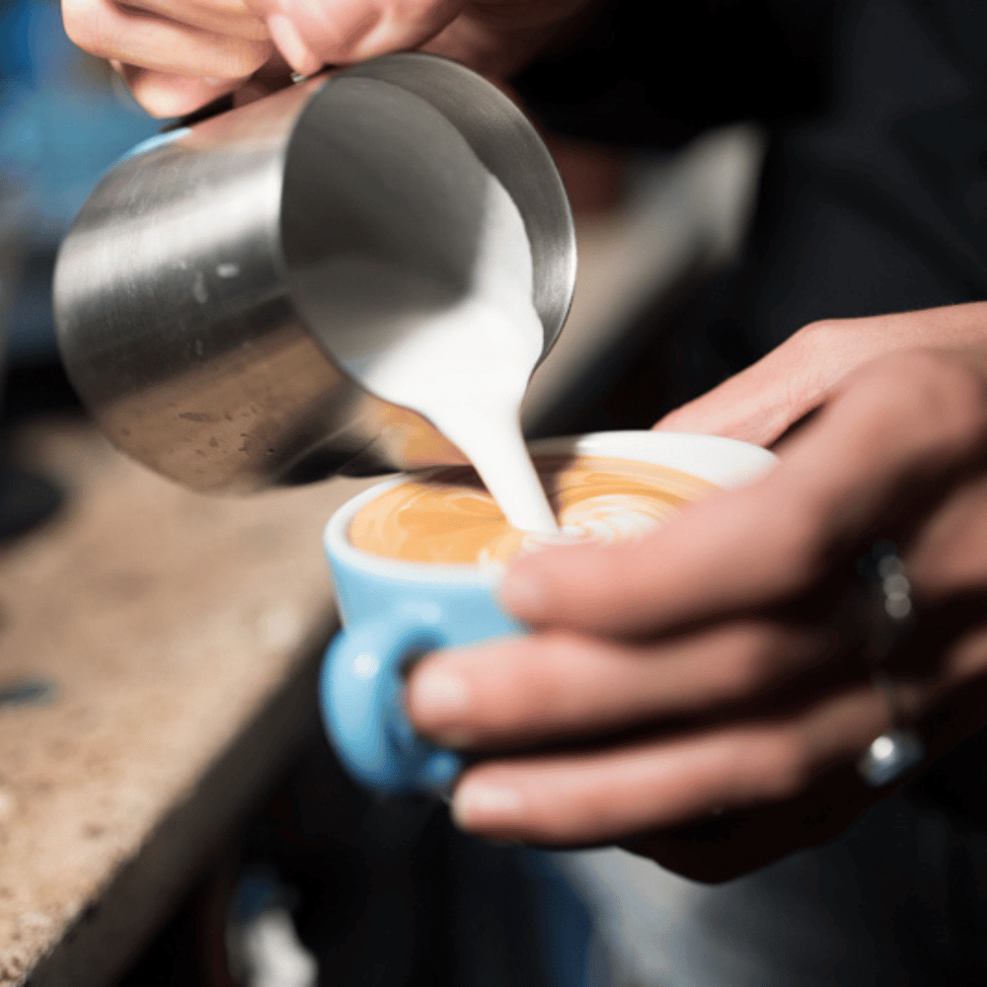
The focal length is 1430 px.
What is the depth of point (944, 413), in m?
0.246
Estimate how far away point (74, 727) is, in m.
0.350
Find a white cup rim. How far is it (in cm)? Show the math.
Pixel: (627, 446)
Endpoints: (327, 553), (773, 454)
Apparent size = sqrt((773 - 327)**2 + (553 - 454)**2) = 457 px
Real size ~ 9.9 cm
Depth = focal length * real size / apparent size = 1430 * 9.9 / 457 = 31.0 cm
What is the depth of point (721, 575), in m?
0.233
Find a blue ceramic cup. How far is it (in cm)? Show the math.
Pixel: (450, 613)
Endpoints: (324, 716), (711, 435)
Apparent size = sqrt((711 - 324)**2 + (716 - 435)**2) = 478 px
Real size ~ 8.5 cm
Depth = focal length * real size / apparent size = 1430 * 8.5 / 478 = 25.4 cm
